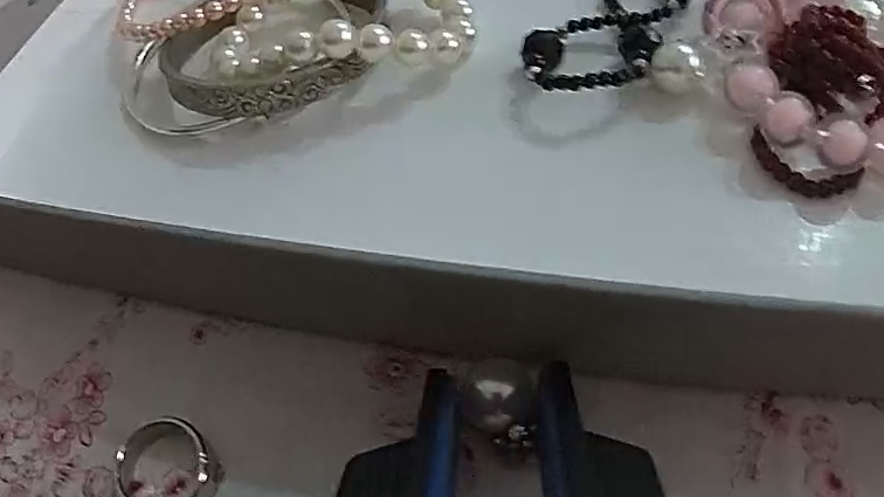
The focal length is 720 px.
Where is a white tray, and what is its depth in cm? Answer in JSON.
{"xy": [470, 212], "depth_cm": 15.8}
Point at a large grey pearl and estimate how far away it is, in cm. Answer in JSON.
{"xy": [496, 391], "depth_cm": 12.0}
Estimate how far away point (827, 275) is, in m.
0.139
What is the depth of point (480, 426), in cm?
12.1
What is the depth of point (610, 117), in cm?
17.2
